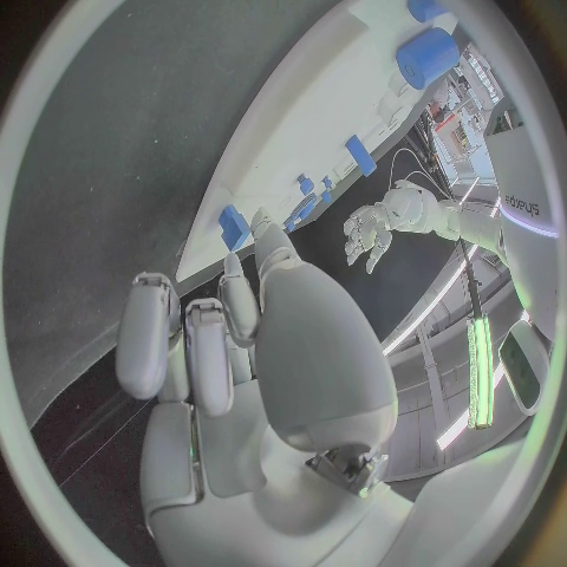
<question>Would you say pixel (294, 162) sits under 59 mm away from the camera?
1) No 2) Yes</question>
<answer>1</answer>
<question>Give me the range from the camera to pixel (411, 277).
1) 558 mm 2) 281 mm 3) 2201 mm 4) 1109 mm</question>
<answer>4</answer>
<question>What's the distance to pixel (136, 236) from the camera position?
1) 70 mm 2) 40 mm</question>
<answer>1</answer>
<question>How far back from the lens is pixel (154, 220)?
1) 74 mm 2) 155 mm</question>
<answer>1</answer>
<question>Estimate the camera's range to pixel (243, 165).
1) 151 mm 2) 42 mm 3) 22 mm 4) 79 mm</question>
<answer>4</answer>
<question>camera to pixel (227, 148) distance pls
1) 75 mm 2) 51 mm</question>
<answer>1</answer>
